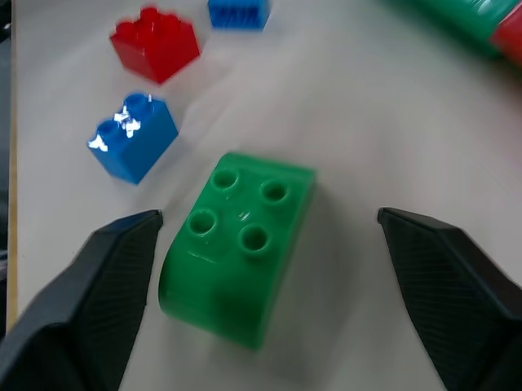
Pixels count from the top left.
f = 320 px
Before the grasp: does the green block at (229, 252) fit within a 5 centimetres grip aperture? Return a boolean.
true
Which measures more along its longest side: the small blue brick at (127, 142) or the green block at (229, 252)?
the green block
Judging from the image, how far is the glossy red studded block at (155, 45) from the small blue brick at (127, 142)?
6.4 centimetres
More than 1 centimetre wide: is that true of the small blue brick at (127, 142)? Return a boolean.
true
